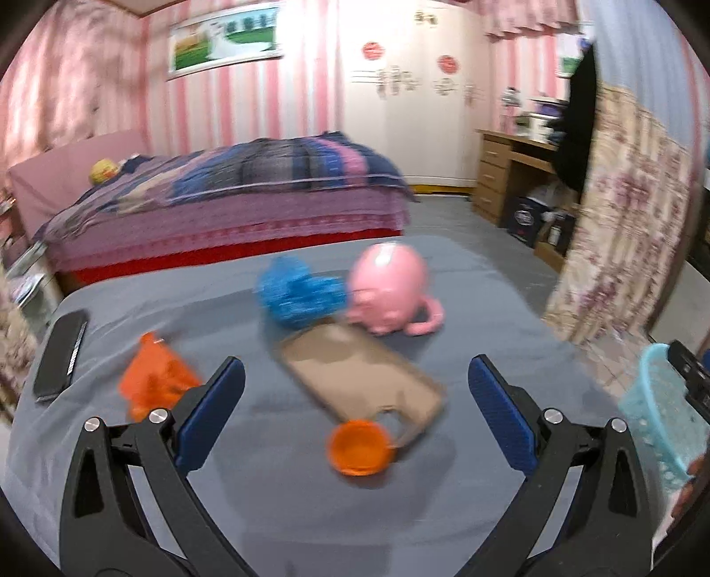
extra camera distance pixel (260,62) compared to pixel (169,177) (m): 0.99
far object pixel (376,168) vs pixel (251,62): pixel (251,62)
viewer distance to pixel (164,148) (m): 2.27
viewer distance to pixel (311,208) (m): 1.07
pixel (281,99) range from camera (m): 2.35
